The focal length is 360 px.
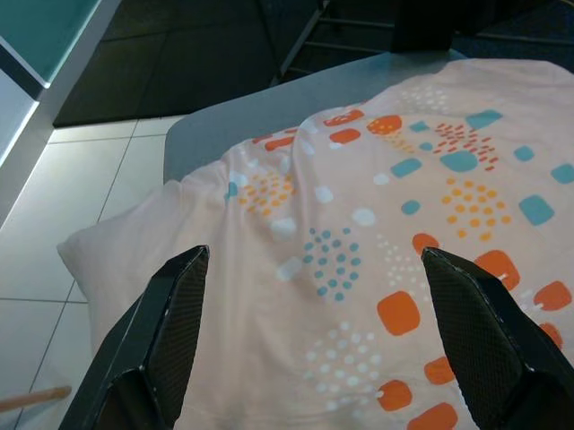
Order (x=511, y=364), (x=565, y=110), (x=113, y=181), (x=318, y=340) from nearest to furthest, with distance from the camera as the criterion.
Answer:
(x=511, y=364), (x=318, y=340), (x=565, y=110), (x=113, y=181)

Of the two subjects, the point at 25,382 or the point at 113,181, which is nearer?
the point at 25,382

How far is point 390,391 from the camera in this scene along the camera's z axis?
8.95 inches

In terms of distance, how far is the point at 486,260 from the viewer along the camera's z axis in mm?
253

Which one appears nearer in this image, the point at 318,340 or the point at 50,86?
the point at 318,340

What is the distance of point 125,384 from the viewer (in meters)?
0.065

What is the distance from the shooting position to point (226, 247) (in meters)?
0.306

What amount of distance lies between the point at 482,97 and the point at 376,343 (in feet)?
0.892

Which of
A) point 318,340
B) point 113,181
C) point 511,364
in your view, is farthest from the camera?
point 113,181

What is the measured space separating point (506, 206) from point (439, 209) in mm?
49

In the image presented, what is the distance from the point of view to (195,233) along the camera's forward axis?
33.4 centimetres

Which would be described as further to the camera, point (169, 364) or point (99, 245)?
point (99, 245)

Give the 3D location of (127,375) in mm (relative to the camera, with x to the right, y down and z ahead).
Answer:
(-29, 30, 65)

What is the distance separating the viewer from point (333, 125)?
37.3 centimetres

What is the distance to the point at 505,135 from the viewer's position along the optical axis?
313mm

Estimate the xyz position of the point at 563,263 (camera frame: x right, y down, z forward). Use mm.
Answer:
(188, 34, 244)

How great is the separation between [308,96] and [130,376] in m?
0.597

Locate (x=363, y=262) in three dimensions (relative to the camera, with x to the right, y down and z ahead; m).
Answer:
(0.056, 0.037, 0.267)

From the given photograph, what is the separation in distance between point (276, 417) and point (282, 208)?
0.157 m

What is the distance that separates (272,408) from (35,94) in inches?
57.76

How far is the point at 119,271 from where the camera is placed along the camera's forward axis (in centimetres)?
34.9

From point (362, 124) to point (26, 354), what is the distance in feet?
3.355

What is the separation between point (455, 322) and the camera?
0.094m
